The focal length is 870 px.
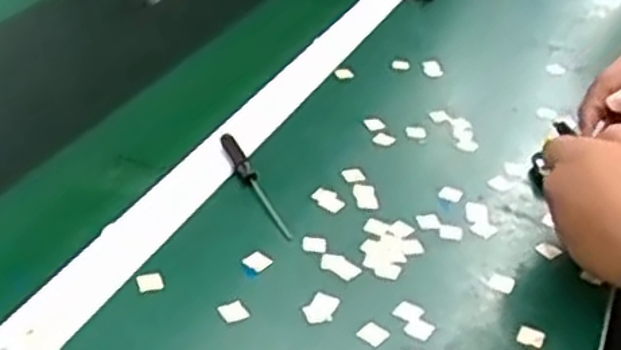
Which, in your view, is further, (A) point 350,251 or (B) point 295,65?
(B) point 295,65

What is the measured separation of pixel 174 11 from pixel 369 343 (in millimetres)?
1451

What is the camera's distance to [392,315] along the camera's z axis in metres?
0.57

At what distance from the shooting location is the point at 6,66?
79.88 inches

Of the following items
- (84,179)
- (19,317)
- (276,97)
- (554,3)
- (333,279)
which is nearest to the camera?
(19,317)

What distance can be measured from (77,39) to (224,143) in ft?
4.46

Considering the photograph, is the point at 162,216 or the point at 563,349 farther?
the point at 162,216

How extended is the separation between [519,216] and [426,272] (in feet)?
0.39

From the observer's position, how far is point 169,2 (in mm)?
1846

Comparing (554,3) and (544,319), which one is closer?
(544,319)

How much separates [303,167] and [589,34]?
531mm

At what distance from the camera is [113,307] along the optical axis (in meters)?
0.55

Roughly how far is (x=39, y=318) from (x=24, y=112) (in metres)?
1.67

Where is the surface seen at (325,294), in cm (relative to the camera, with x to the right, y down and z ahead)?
(1.0, 8.0, 58.1)

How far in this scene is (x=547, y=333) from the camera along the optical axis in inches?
22.62

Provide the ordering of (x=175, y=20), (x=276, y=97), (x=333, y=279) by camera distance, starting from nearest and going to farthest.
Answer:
(x=333, y=279)
(x=276, y=97)
(x=175, y=20)

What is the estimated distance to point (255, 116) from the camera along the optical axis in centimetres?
77.3

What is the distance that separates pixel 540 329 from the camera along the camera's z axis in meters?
0.57

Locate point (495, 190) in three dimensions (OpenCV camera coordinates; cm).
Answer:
(15.0, 1.3, 72.1)

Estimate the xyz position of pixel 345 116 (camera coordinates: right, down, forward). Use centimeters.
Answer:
(3.1, -5.2, 78.9)

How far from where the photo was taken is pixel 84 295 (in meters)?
0.56

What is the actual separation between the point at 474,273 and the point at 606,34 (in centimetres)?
55.3

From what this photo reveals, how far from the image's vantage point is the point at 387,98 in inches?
32.61
